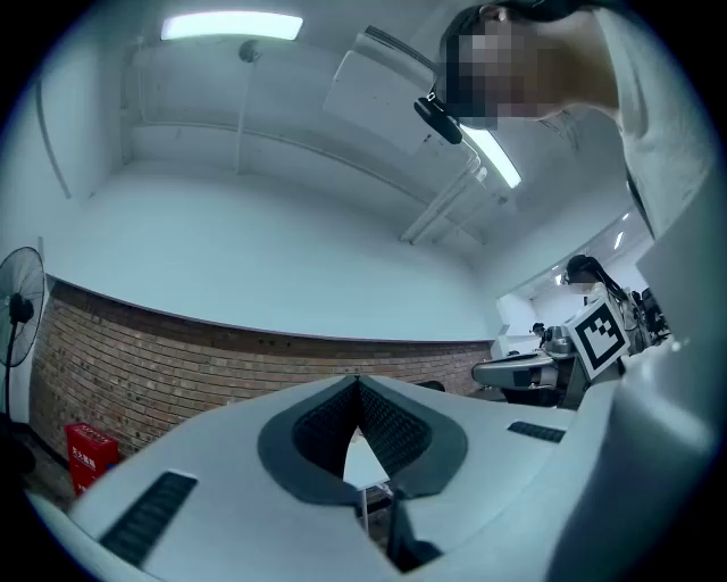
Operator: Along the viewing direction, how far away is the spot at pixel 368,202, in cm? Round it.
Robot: Around 220 centimetres
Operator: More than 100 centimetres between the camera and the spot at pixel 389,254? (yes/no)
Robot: Yes
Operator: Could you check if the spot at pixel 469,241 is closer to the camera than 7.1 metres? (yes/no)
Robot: Yes
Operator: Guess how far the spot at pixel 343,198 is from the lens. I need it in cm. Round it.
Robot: Around 211 centimetres
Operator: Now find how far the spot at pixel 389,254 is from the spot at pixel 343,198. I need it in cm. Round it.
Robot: Around 97 centimetres
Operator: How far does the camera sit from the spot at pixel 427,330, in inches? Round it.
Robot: Around 69 inches
